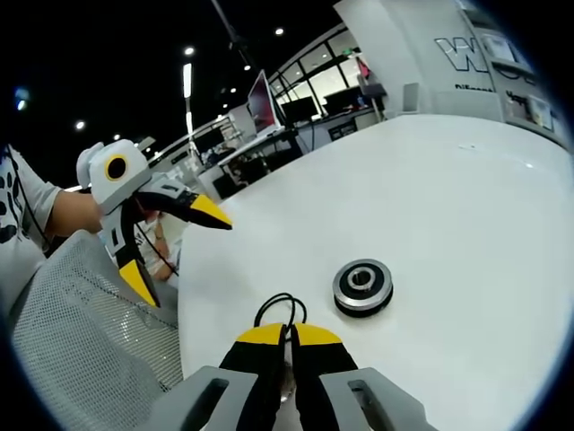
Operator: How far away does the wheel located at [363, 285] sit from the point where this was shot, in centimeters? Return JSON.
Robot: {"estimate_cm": 11.1}
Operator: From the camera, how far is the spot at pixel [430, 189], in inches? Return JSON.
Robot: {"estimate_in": 7.5}
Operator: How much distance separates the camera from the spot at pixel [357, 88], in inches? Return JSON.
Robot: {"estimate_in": 76.9}
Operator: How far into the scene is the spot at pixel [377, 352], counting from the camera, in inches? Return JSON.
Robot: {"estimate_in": 3.5}
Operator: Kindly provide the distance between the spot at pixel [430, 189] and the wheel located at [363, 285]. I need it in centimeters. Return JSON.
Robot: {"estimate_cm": 17.8}
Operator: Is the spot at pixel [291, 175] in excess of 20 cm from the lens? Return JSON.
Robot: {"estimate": true}
